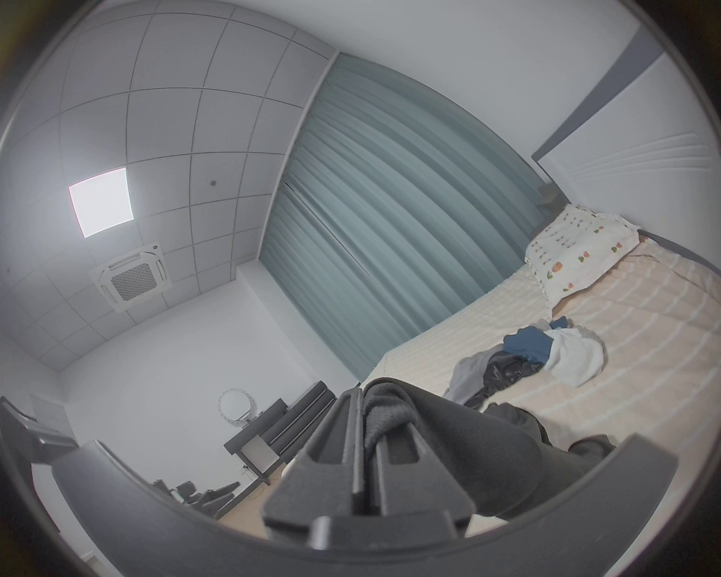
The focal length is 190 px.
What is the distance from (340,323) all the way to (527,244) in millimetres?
2353

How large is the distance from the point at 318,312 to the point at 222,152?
2413 millimetres

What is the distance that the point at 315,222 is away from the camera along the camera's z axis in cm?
226.1

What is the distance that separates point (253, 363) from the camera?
2.762 metres

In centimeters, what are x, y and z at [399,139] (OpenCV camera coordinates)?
(33.3, -126.4, 137.6)

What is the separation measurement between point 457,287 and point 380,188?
1.133 m

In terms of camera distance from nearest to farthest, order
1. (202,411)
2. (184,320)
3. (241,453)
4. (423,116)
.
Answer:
(423,116) < (241,453) < (202,411) < (184,320)

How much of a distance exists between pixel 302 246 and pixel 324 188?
87.7 cm

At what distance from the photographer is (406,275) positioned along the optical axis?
1857 millimetres

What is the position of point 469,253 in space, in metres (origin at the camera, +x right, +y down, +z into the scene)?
(0.900, -0.292, 1.447)

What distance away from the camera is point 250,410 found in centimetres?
237.2

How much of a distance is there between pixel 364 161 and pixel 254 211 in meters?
1.754

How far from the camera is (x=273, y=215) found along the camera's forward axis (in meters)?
2.679

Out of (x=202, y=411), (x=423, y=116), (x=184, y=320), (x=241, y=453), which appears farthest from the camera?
(x=184, y=320)

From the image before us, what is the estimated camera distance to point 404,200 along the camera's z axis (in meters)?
1.577

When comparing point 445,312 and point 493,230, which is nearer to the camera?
point 493,230

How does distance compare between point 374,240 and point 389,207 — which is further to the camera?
point 374,240

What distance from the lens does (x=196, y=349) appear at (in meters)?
2.398

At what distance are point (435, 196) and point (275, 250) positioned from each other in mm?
2551

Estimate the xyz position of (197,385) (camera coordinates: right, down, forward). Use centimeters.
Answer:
(-239.9, 141.9, 215.2)

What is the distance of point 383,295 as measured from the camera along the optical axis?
82.71 inches

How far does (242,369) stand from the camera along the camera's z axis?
2631 mm

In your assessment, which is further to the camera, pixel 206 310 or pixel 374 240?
pixel 206 310
